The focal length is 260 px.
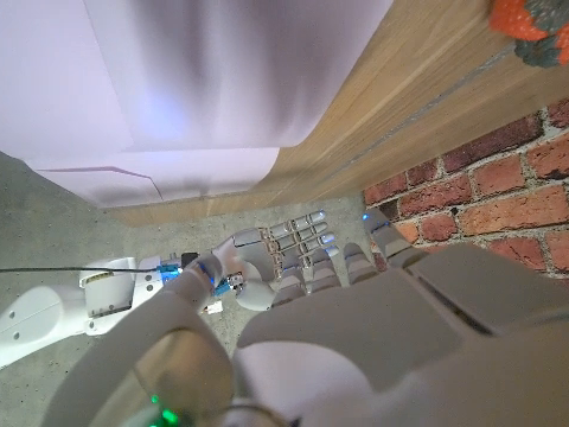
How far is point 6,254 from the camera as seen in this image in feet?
2.113

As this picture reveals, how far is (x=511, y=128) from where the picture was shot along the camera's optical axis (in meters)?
0.502

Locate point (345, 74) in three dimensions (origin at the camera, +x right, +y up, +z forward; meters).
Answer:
(0.053, 0.113, 0.240)

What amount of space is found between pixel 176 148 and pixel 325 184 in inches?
17.84

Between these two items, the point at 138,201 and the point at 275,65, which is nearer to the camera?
the point at 275,65

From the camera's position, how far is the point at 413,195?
72.2 centimetres

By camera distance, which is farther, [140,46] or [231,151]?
[231,151]

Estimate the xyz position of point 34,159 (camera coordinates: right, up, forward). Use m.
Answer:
(-0.254, 0.050, 0.256)

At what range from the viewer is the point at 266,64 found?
201 millimetres

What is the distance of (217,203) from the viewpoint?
2.128 ft

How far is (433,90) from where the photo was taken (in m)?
0.309

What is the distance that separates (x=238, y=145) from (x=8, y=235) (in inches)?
29.49

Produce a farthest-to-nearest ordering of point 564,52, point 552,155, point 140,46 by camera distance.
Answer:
point 552,155, point 564,52, point 140,46

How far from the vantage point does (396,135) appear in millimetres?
434

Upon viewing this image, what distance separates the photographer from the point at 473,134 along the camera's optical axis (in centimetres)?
52.0

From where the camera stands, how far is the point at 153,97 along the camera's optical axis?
0.678 ft

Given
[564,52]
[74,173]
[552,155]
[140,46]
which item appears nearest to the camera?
[140,46]

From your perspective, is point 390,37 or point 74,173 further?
point 74,173

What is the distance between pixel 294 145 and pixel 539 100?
0.373 meters

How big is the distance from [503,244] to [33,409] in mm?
1113

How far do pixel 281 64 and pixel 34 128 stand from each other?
21.0 cm

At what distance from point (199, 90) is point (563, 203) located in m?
0.571

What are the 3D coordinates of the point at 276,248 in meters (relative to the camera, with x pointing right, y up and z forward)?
(-0.014, -0.052, 0.425)
